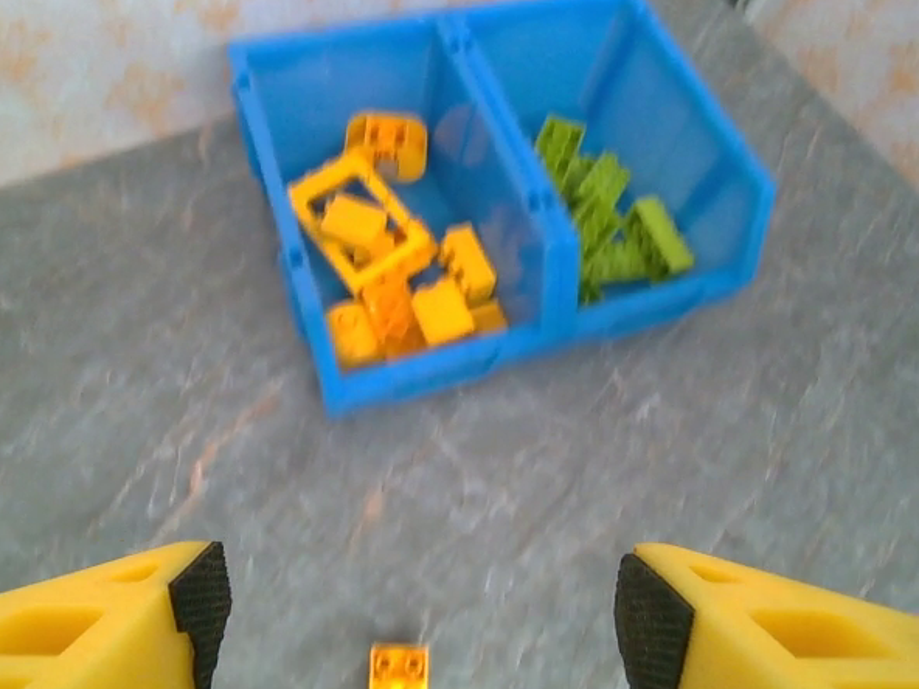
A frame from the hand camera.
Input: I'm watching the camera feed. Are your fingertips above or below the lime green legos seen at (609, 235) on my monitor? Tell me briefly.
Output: The fingertips appear below the lime green legos seen at (609, 235) in the photo.
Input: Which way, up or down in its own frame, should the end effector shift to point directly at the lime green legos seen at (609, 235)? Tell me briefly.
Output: Go down.
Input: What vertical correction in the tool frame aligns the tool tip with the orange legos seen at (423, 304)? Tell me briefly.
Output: The gripper should go 7.9 cm down.
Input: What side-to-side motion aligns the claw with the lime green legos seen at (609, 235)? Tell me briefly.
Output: Estimate: 13.8 cm to the right.
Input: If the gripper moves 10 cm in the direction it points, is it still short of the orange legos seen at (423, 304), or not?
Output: yes
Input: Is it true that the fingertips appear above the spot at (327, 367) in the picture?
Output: No.
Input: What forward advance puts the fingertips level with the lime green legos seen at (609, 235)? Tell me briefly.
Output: Still 37.7 cm.
